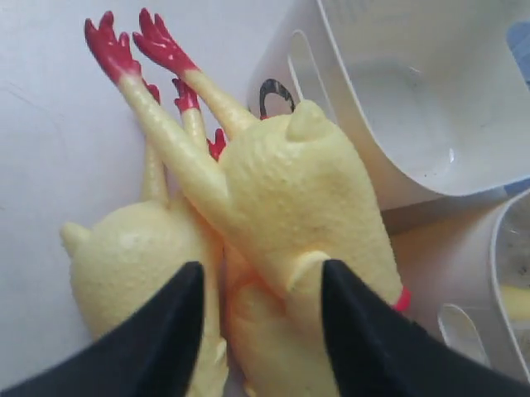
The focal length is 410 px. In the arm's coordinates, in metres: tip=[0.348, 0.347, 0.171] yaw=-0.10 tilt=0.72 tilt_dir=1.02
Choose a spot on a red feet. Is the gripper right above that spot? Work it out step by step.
Red feet: pixel (111, 53)
Where the gripper would land: (163, 293)
Error right in the image: about -0.049 m
Error up in the image: about 0.123 m
Image right, in the arm's axes = (cos(yaw), sin(yaw)) = (cos(-0.10), sin(-0.10)) = (0.995, -0.100)
Image up, in the arm's axes = (-sin(yaw), cos(yaw)) = (0.100, 0.995)
Move = error right * image right + error up * image up = -0.049 * (0.995, -0.100) + 0.123 * (0.100, 0.995) = (-0.036, 0.127) m
Target = tip + move = (0.348, 0.347) + (-0.036, 0.127) = (0.312, 0.474) m
Distance to move = sqrt((-0.036)^2 + 0.127^2) = 0.132 m
Lined up (within 0.02 m)? 0.132 >= 0.02, so no
